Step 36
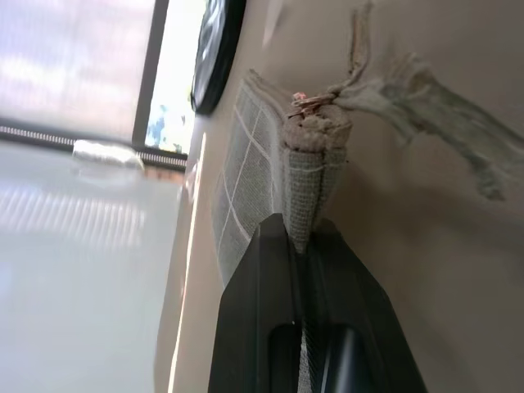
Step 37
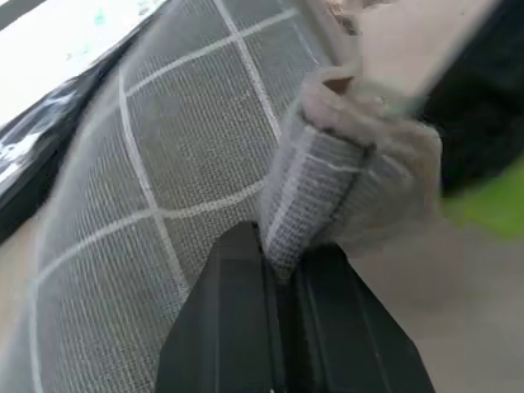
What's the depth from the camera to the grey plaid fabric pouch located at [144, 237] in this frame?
Looks like 10.6 cm.
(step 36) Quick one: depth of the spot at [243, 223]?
I'd say 16.9 cm.
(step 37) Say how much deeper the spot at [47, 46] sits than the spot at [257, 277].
It's 80.5 cm farther away.
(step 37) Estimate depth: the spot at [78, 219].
About 11.1 cm.
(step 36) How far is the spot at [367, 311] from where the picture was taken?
6.2 cm.
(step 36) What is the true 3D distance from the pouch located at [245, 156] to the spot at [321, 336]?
~12.2 cm
